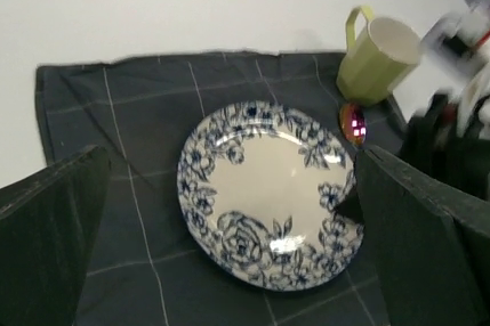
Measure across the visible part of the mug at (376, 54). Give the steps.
Physical size ≈ 11.8 cm
Edge pixels: (355, 102), (393, 18)
Apparent size = √((393 − 355)² + (102 − 18)²) = 92 px
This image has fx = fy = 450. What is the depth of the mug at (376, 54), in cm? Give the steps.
Distance from the camera = focal length × physical size ÷ apparent size = 450 × 11.8 ÷ 92 = 57.7 cm
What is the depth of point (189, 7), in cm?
62.3
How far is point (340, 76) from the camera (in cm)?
60.4
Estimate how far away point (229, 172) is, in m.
0.486
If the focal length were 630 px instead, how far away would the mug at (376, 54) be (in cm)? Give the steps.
Distance from the camera = focal length × physical size ÷ apparent size = 630 × 11.8 ÷ 92 = 80.8 cm
